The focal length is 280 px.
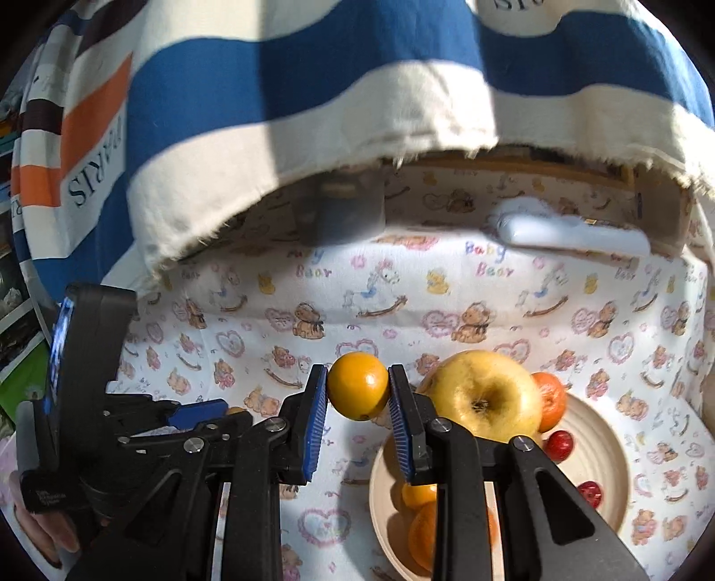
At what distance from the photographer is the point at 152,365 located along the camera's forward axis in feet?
0.957

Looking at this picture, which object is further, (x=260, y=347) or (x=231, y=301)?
(x=260, y=347)

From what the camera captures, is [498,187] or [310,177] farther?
[498,187]

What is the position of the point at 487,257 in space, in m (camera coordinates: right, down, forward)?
(0.089, -0.030, 0.173)

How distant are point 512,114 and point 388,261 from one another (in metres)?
0.163

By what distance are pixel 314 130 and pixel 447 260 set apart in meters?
0.121

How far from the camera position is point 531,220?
0.525 feet

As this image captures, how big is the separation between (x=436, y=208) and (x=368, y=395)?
8.39 inches

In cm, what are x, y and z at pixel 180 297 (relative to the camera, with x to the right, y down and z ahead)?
(-18.6, -0.4, 24.5)

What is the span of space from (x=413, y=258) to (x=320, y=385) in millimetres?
116

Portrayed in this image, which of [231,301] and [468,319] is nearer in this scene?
[468,319]

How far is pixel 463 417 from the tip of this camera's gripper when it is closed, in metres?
0.064

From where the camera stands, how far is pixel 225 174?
0.114 metres

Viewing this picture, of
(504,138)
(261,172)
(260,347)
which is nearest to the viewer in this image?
(261,172)

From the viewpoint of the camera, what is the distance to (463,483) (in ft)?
0.171

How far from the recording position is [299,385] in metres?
0.250

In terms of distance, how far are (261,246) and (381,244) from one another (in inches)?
4.19

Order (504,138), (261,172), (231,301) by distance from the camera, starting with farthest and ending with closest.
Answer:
(231,301), (504,138), (261,172)

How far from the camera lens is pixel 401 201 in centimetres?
27.1

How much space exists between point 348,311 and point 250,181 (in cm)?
11.9

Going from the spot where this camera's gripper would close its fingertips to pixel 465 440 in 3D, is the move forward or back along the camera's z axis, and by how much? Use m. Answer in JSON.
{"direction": "back", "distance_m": 0.061}

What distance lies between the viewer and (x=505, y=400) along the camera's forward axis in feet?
0.431

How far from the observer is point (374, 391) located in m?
0.106

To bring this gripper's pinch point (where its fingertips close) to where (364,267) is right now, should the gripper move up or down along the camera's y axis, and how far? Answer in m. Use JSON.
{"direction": "up", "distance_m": 0.060}

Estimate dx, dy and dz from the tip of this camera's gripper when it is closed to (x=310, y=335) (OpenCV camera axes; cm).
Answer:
(-4.1, -0.8, 10.0)

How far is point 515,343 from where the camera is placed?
7.77 inches

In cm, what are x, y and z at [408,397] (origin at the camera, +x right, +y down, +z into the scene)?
(1.8, 3.4, 9.4)
